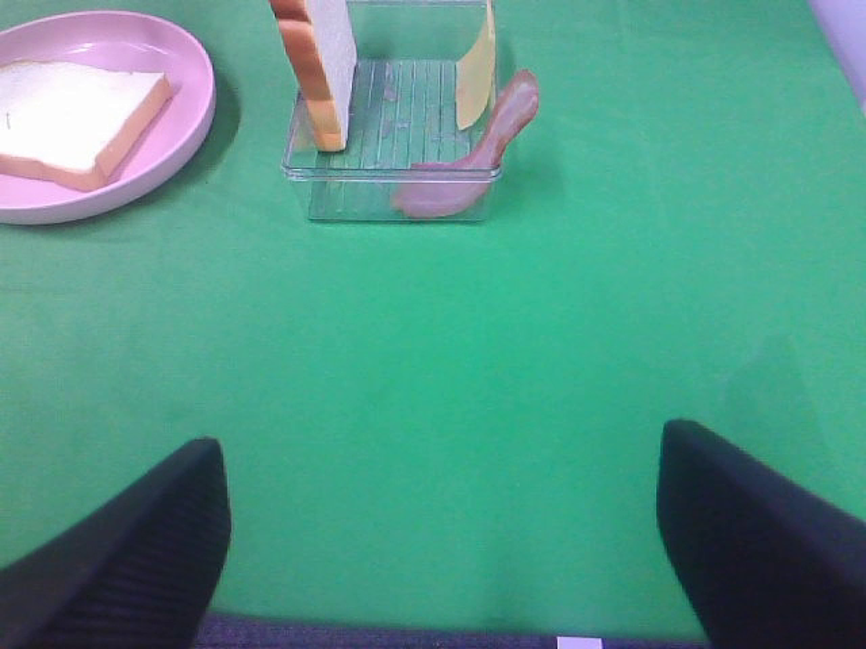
Left/right offset of the bread slice at (73, 118) with respect to the end effector? Use millimetres. Number only. Count right as positive. -232
What is the up/down distance the TCP must travel in the tool frame to align with the bread slice at (73, 118)? Use millimetres. Number only. Count down as positive. -23
